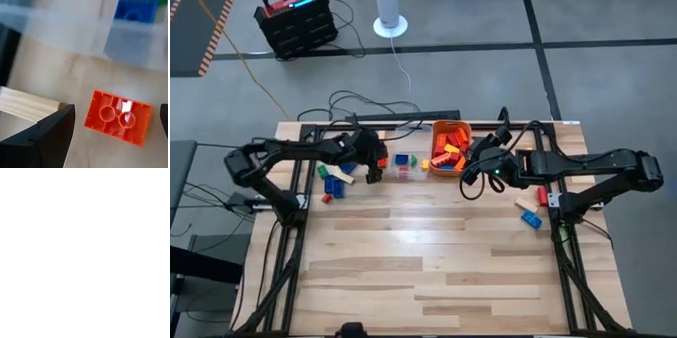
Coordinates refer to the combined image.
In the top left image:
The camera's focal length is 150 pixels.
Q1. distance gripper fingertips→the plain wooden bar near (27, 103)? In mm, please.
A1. I'd put it at 98 millimeters.

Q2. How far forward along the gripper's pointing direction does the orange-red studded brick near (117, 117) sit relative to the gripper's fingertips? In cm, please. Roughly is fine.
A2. Roughly 1 centimeter ahead of the tips.

